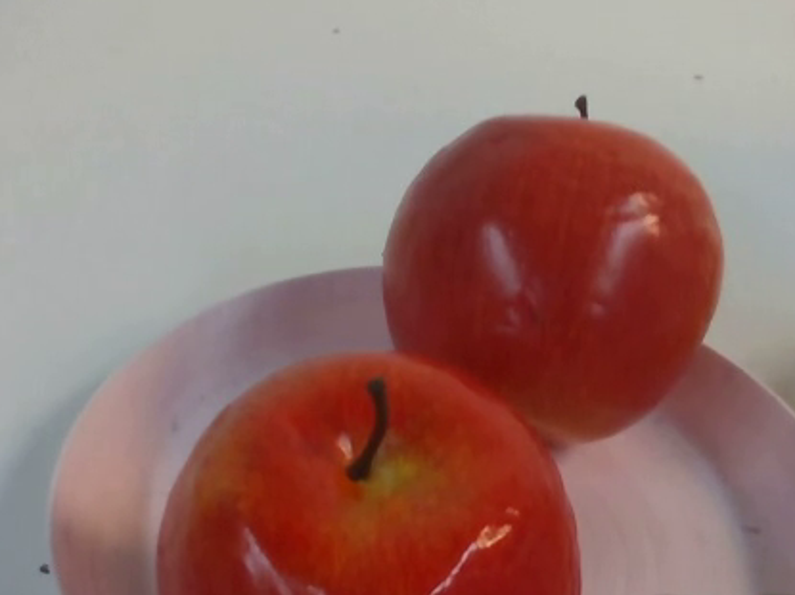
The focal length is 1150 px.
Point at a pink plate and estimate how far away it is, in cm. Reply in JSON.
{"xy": [715, 502], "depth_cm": 29.0}
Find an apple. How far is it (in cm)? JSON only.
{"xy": [370, 569], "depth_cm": 18.7}
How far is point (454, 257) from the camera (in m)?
0.255
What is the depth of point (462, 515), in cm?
19.2
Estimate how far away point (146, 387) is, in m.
0.304
